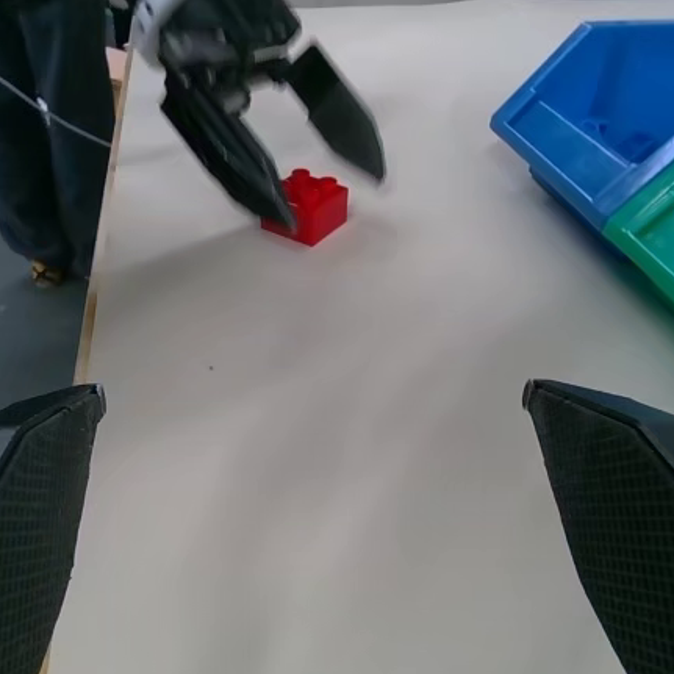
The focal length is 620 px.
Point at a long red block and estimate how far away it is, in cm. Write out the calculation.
Position in the image: (319, 200)
Edge pixels: (297, 240), (320, 178)
Apparent size = sqrt((320 - 297)^2 + (240 - 178)^2) = 66 px
True size ≈ 3.1 cm
Distance from the camera = focal length * true size / apparent size = 620 * 3.1 / 66 = 29.1 cm
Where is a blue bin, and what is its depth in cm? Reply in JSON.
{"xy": [629, 93], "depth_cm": 32.6}
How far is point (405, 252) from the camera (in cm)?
28.9
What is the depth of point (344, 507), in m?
0.182
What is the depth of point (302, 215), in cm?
28.3
